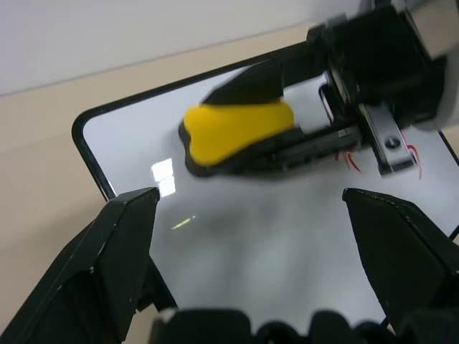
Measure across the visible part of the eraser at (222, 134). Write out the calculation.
Physical size ≈ 5.8 cm
Edge pixels: (183, 144), (293, 119)
Size in pixels = √((293 - 183)² + (144 - 119)²) = 113 px
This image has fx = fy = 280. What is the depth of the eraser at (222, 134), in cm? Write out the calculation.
Depth = focal length × physical size / size in pixels = 280 × 5.8 / 113 = 14.4 cm
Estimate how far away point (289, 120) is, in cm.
14.6
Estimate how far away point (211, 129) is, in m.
0.136
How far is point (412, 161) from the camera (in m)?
0.122
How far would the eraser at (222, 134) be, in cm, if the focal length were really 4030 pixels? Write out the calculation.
Depth = focal length × physical size / size in pixels = 4030 × 5.8 / 113 = 206.8 cm
